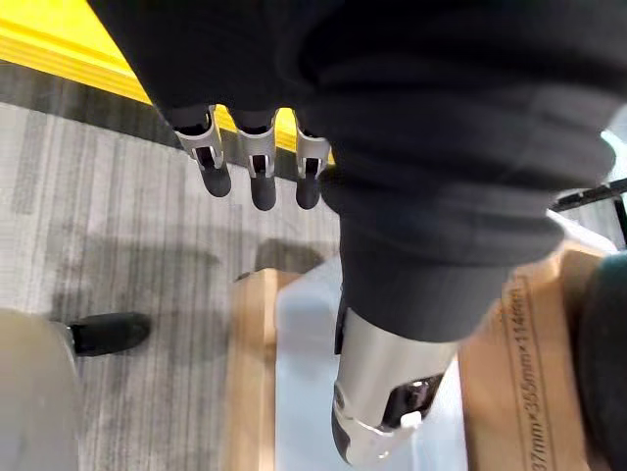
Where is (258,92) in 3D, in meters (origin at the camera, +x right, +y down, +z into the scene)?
(-0.017, -0.042, 0.081)

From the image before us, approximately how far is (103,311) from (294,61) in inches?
22.73

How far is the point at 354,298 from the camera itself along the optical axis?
8.1cm

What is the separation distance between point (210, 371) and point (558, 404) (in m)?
0.531

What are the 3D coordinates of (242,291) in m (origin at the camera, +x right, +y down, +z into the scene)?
(-0.157, 0.092, 0.593)

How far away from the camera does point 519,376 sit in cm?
16.8

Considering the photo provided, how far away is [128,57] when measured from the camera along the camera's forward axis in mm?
74

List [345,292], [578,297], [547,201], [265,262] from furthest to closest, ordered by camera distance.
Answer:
[265,262] > [578,297] > [345,292] > [547,201]

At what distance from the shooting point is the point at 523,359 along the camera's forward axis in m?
0.169

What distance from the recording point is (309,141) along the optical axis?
147mm

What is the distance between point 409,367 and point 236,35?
0.088m

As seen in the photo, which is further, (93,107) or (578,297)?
(93,107)

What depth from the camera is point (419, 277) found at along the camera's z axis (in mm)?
64

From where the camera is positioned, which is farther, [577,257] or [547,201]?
[577,257]

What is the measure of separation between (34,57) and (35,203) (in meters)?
0.217

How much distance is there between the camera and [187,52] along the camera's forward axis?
0.227 feet

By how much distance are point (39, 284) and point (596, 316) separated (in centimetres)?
65.7

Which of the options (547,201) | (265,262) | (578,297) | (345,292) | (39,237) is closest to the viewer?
(547,201)

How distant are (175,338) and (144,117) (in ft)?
1.412

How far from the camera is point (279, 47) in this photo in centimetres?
6.0

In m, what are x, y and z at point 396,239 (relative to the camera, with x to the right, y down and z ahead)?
(0.016, -0.001, 0.062)

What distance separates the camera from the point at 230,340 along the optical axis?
57.6cm
